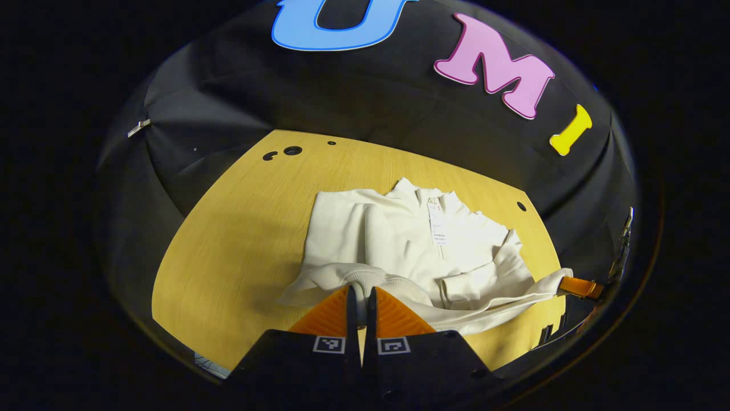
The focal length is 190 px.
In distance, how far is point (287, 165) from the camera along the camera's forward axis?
431 millimetres

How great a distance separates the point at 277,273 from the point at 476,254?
0.39m

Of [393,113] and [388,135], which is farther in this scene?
[388,135]

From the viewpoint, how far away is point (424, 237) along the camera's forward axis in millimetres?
344

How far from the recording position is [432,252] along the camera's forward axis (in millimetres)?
322

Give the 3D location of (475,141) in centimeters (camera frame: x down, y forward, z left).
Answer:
(-24.0, 45.2, -34.3)

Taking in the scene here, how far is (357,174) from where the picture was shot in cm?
45.0

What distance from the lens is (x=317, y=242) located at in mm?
294

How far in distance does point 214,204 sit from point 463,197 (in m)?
0.64

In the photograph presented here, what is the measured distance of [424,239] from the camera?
0.34 m

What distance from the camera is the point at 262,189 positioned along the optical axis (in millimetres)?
358

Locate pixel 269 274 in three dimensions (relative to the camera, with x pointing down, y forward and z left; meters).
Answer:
(0.115, 0.241, 0.149)

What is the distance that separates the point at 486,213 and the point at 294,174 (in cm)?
53.3

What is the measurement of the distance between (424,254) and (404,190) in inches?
6.96

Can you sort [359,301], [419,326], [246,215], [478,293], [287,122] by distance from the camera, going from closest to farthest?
[419,326] < [359,301] < [478,293] < [246,215] < [287,122]

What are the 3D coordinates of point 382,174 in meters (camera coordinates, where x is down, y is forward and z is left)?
(-0.103, 0.464, -0.046)

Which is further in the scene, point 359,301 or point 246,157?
point 246,157

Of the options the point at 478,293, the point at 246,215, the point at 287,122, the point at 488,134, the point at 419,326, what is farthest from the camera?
the point at 287,122

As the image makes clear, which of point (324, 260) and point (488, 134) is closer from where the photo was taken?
point (324, 260)

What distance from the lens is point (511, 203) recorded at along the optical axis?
522 mm

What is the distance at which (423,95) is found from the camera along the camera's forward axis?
357 mm

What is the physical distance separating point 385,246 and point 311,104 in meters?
0.47

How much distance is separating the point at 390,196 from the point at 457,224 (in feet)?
0.57
